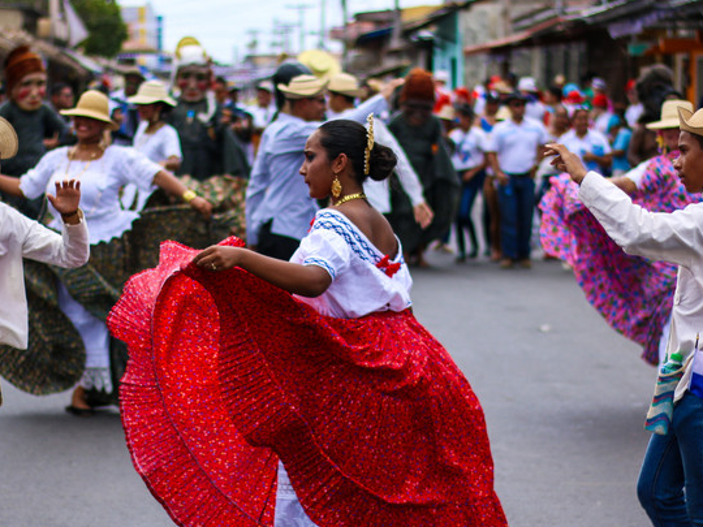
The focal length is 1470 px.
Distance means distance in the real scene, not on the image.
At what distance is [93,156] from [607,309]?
309 centimetres

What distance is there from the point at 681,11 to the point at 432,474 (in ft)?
46.7

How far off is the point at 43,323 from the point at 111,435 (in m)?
0.84

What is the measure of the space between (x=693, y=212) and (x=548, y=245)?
3.30 meters

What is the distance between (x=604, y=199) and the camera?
4.64m

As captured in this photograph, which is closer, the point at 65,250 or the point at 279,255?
the point at 65,250

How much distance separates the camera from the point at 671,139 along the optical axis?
9150 millimetres

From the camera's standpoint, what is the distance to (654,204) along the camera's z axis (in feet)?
26.9

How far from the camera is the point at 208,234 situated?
8899 millimetres

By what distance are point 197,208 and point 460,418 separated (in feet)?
13.0

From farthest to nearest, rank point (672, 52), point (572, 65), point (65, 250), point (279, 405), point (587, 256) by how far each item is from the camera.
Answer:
1. point (572, 65)
2. point (672, 52)
3. point (587, 256)
4. point (65, 250)
5. point (279, 405)

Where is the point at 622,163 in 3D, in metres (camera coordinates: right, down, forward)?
(3.29, -1.21, 17.74)

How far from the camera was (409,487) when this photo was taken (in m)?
4.71

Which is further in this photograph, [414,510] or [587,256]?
[587,256]

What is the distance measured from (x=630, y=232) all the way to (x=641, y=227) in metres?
0.04

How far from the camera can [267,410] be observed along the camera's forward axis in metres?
4.62

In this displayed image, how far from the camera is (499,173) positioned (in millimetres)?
17433

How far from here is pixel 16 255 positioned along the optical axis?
5730 mm

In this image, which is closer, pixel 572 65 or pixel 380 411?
pixel 380 411

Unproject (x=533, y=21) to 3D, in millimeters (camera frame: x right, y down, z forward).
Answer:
(5465, -7288, 44003)

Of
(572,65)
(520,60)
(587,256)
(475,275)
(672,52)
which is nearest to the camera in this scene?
(587,256)

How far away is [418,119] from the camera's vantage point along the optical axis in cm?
1651

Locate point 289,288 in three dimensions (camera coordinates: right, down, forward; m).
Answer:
(-0.19, 0.08, 4.50)
